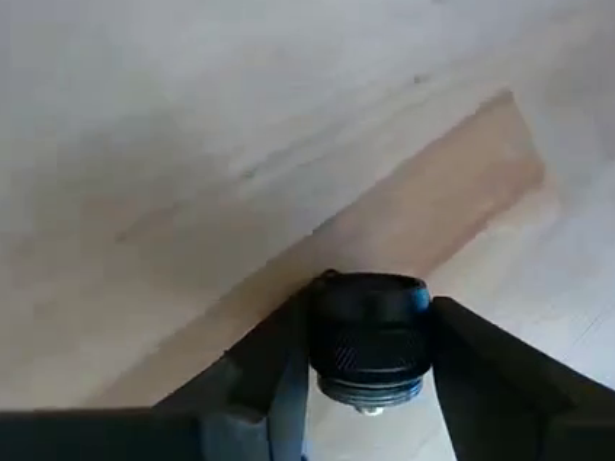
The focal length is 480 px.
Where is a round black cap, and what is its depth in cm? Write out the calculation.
Pixel: (370, 345)
Opposite edges: (369, 272), (369, 413)
Size in pixels = 413 − 272 = 141 px
Actual size ≈ 2.9 cm
Distance = focal length × actual size ÷ size in pixels = 480 × 2.9 ÷ 141 = 9.9 cm
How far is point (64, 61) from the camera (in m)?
0.088
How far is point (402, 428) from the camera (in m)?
0.127
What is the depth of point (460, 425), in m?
0.087
